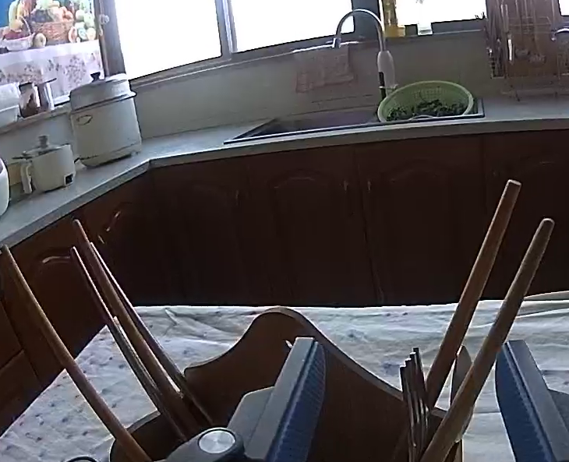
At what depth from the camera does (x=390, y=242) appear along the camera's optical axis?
138.1 centimetres

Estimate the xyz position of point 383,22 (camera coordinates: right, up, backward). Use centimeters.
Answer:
(33.9, 78.2, -165.8)

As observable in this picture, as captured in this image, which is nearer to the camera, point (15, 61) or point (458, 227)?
point (458, 227)

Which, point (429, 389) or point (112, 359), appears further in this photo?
point (112, 359)

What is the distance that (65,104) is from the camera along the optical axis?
192.9 centimetres

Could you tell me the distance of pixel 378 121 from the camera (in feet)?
4.955

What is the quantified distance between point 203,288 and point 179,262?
0.411ft

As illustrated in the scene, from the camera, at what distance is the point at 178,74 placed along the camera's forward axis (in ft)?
6.992

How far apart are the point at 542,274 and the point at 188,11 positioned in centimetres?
193.6

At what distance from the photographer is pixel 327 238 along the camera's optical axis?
4.766 feet

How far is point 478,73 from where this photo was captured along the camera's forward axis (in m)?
1.557

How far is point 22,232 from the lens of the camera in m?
1.102

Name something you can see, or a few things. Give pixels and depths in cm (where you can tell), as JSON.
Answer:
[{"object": "green colander", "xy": [425, 103], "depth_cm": 150.4}, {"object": "sink", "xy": [349, 121]}]

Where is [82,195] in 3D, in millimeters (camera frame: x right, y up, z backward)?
(-589, 96, -1295)

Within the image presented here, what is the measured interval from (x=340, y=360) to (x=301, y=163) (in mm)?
1232

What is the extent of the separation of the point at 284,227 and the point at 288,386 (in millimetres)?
1396

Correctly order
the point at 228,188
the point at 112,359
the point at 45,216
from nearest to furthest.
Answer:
the point at 112,359 < the point at 45,216 < the point at 228,188

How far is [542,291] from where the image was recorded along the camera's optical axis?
1.250 meters
